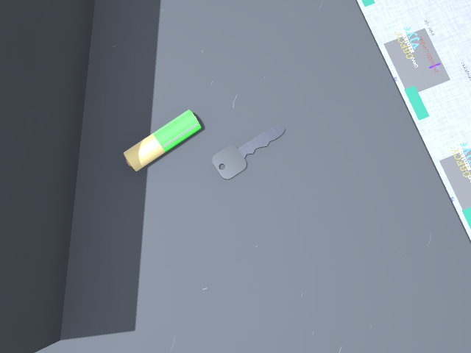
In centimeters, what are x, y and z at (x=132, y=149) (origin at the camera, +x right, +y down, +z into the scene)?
(-6.4, -1.7, 29.2)

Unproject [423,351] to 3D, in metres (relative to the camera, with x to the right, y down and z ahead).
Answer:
(0.113, 0.106, 0.283)

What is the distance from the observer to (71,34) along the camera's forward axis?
28.3 centimetres

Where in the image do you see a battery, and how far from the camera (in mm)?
(162, 140), 291 mm

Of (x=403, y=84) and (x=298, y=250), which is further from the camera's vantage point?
(x=403, y=84)

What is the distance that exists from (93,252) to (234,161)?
4.14 inches

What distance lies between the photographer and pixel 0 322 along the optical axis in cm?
21.2

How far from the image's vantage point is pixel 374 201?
29.8cm

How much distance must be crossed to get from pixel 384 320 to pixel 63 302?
197 millimetres

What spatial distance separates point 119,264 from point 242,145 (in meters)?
0.107

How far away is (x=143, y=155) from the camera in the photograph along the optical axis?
0.953 feet

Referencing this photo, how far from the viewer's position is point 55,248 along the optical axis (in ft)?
0.894

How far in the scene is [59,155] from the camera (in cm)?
27.2

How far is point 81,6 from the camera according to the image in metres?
0.297

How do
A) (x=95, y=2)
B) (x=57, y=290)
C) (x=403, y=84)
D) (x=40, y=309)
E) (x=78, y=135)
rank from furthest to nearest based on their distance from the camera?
(x=403, y=84) > (x=95, y=2) > (x=78, y=135) > (x=57, y=290) > (x=40, y=309)

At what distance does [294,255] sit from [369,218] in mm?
53

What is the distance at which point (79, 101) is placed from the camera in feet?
0.985

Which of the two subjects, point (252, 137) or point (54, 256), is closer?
point (54, 256)
